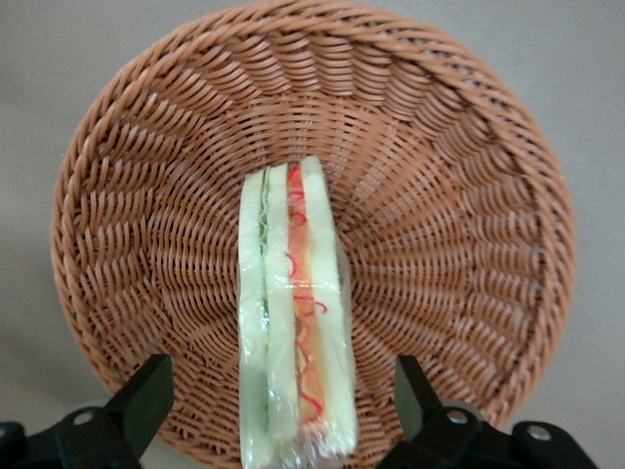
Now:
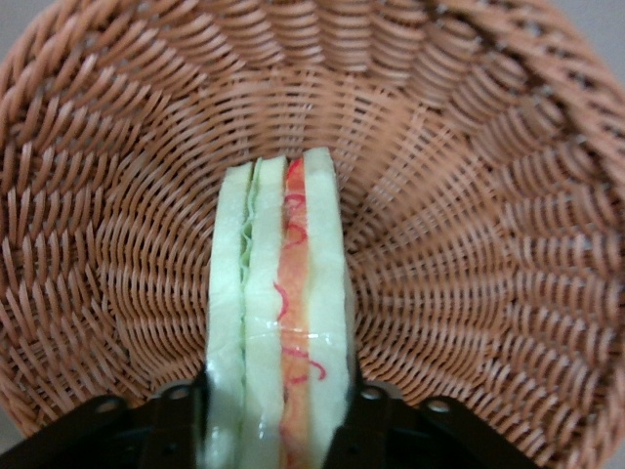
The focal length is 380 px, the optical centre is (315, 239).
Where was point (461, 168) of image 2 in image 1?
[426, 165]
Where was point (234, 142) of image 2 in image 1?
[254, 150]
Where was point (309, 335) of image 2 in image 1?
[312, 285]
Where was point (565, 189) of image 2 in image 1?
[498, 179]
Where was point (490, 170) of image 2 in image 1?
[449, 166]
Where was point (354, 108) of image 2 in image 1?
[343, 123]
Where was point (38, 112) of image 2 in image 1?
[115, 134]
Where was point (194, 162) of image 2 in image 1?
[224, 167]
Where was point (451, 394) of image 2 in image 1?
[429, 344]
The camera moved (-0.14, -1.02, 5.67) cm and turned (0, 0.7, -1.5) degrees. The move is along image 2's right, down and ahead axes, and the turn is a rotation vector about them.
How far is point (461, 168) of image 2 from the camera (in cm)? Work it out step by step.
In image 1: (426, 165)
Lens distortion: small
Corrected for the turn = (426, 165) rotated by (0, -0.7, 1.5) degrees = (423, 168)
Parallax in x = 423 - 461 = -38 px
Pixels from centre = 423 - 315 = 108 px
Depth = (focal length · move right - pixels from centre · move ahead) / parallax = (380 · (-0.14) - 108 · 5.67) / (-38) = (-53.2 - 612.36) / (-38) = -665.56 / (-38) = 17.5 cm
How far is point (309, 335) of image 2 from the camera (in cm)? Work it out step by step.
In image 1: (312, 285)
Lens distortion: small
Corrected for the turn = (312, 285) rotated by (0, -0.7, 1.5) degrees = (306, 285)
Parallax in y = 285 - 335 = -50 px
Pixels from centre = 285 - 239 = 46 px
Depth = (focal length · move down - pixels from centre · move ahead) / parallax = (380 · (-1.02) - 46 · 5.67) / (-50) = (-387.6 - 260.82) / (-50) = -648.42 / (-50) = 13.0 cm
